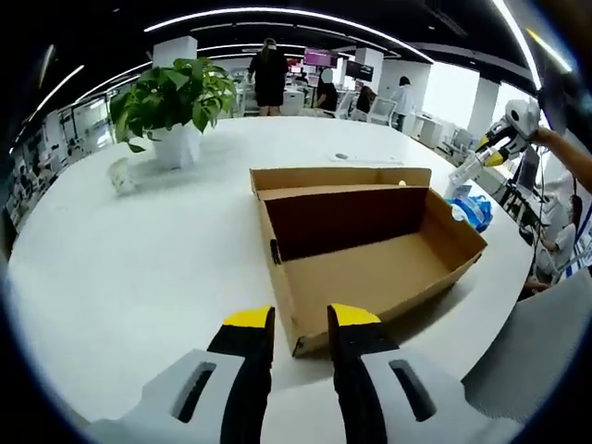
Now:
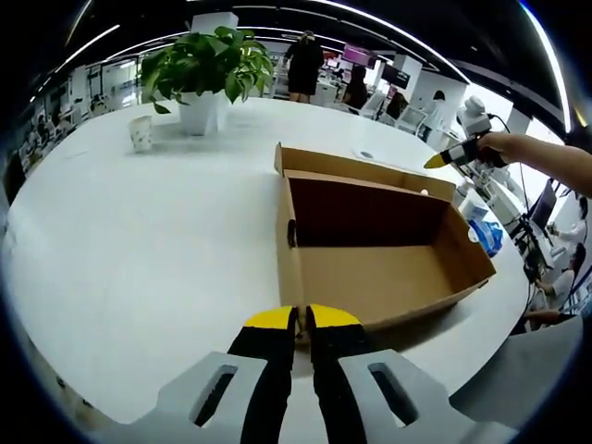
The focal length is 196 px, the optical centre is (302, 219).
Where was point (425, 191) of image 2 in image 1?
[402, 183]
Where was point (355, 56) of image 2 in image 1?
[316, 59]
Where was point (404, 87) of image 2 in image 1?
[370, 79]
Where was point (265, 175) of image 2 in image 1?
[246, 197]
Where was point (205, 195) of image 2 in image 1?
[192, 227]
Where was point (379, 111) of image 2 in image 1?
[350, 108]
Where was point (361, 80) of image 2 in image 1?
[329, 80]
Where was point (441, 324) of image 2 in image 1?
[442, 306]
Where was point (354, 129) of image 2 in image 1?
[326, 132]
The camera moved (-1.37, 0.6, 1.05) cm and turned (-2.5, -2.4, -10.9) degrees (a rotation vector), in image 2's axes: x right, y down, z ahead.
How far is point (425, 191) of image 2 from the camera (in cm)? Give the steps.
Match in image 1: (402, 183)
Lens distortion: too large to triangulate
Depth by eye ≈ 34.0 cm
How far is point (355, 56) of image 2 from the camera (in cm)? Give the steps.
Match in image 1: (316, 59)
Lens distortion: too large to triangulate
Depth by eye ≈ 233.6 cm
